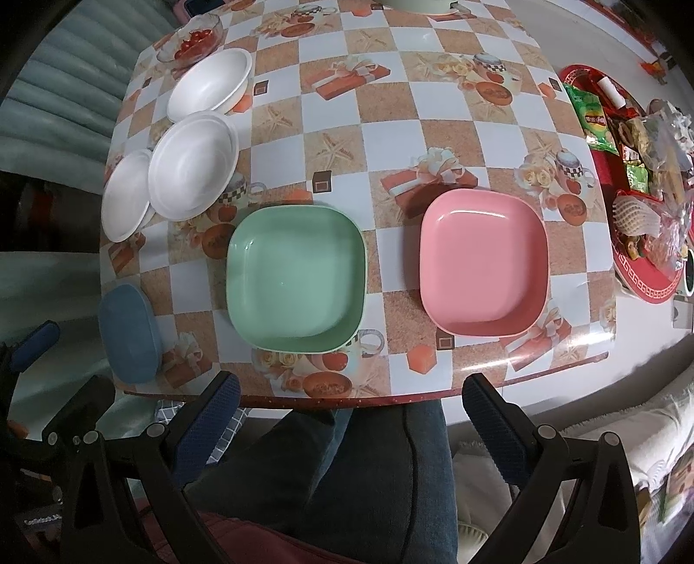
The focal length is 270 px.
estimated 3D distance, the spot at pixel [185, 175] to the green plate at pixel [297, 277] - 22.9 cm
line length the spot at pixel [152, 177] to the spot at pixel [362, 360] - 36.6 cm
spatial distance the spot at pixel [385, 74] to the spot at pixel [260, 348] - 37.9 cm
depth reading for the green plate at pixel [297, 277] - 28.8 cm
